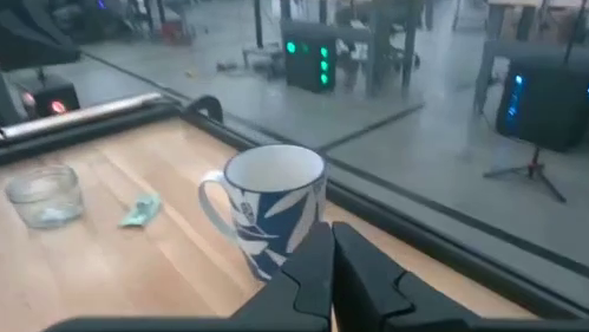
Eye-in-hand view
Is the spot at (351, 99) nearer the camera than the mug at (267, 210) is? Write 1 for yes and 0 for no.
0
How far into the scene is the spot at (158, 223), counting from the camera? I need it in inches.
17.2 in or so.
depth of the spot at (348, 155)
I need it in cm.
I'd estimate 259.0 cm.
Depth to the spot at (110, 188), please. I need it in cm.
Its depth is about 51.4 cm.
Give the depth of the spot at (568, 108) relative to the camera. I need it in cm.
247.4 cm from the camera.
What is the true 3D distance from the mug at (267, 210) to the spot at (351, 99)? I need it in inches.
Somewhere around 134.0 in.
